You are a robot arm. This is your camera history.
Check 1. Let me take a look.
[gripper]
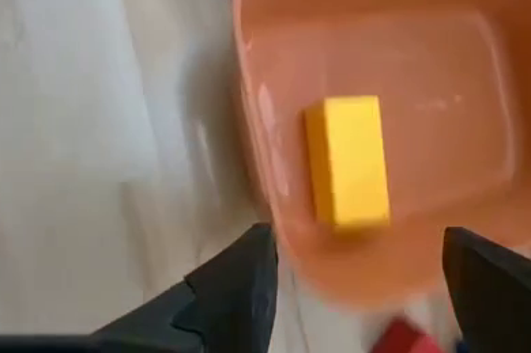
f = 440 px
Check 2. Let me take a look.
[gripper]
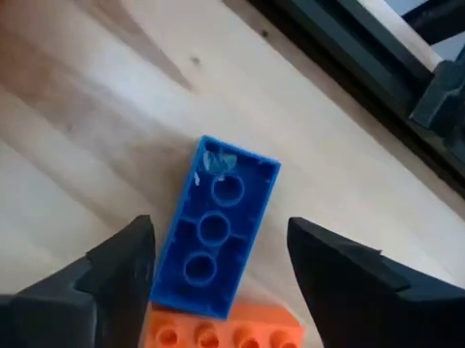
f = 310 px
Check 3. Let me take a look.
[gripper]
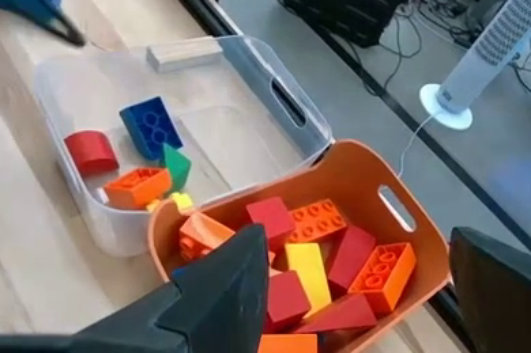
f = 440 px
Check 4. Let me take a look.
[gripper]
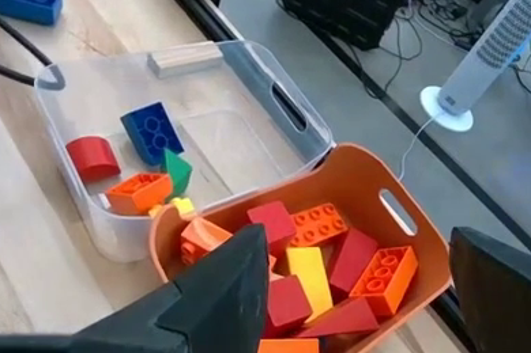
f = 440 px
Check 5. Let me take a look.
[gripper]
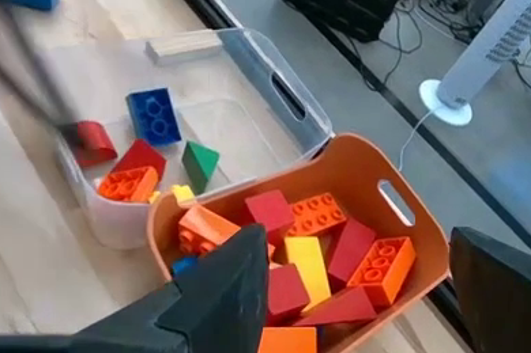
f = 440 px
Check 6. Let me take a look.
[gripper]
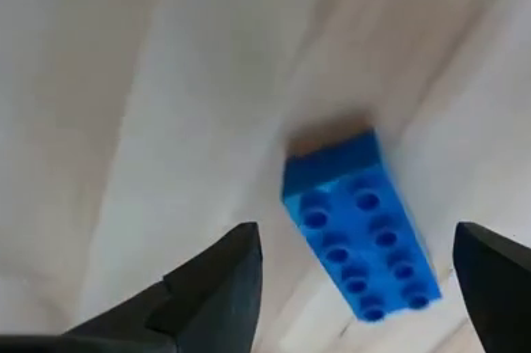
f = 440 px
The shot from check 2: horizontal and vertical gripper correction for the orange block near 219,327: 0.0 centimetres to the left; 4.7 centimetres down.
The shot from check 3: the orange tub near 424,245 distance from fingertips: 26.9 centimetres.
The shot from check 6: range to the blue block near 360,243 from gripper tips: 3.0 centimetres.
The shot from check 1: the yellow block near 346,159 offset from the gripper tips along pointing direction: 11.2 centimetres.
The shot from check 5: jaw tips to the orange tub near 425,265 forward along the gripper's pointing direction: 21.1 centimetres.
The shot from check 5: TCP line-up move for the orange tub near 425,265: 7.2 centimetres to the right; 14.4 centimetres down.
